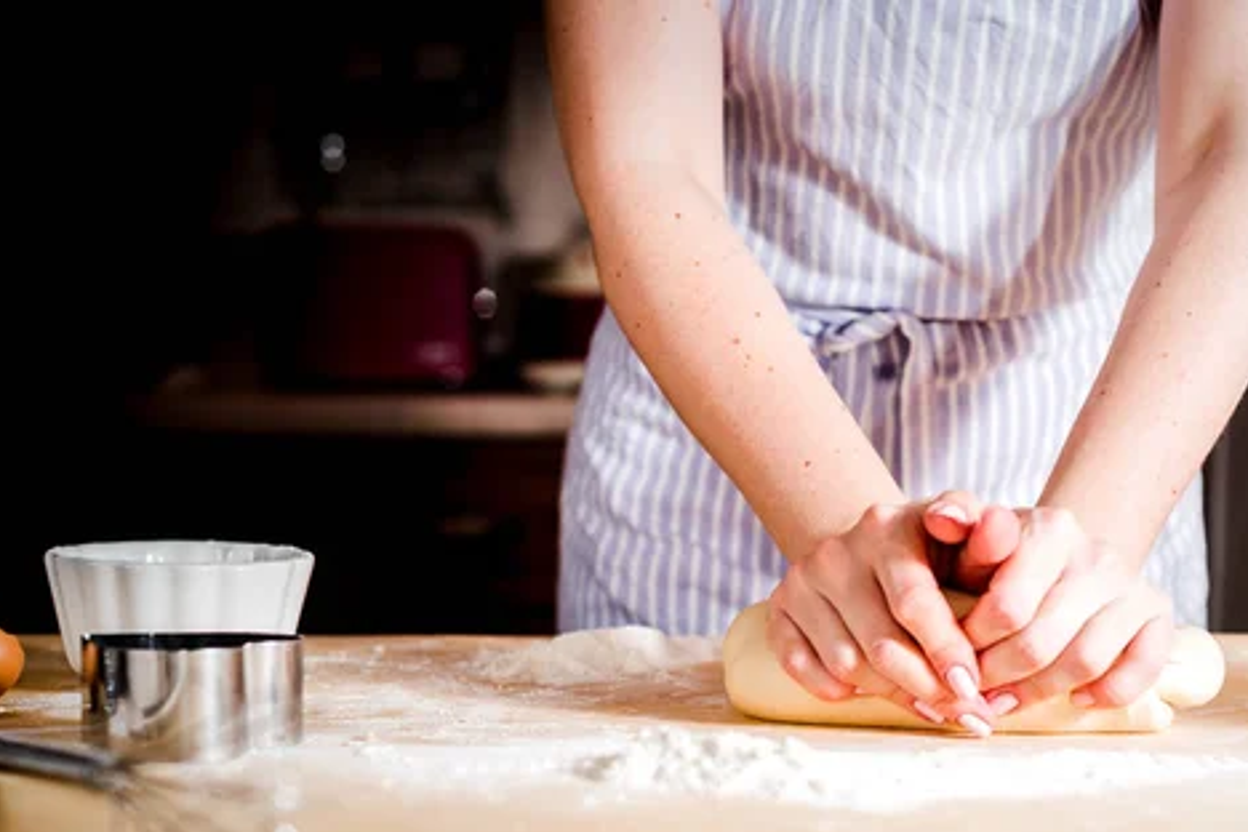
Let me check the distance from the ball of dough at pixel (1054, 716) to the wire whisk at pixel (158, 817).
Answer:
17.8 in
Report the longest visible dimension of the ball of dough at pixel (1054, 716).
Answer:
9.8 in
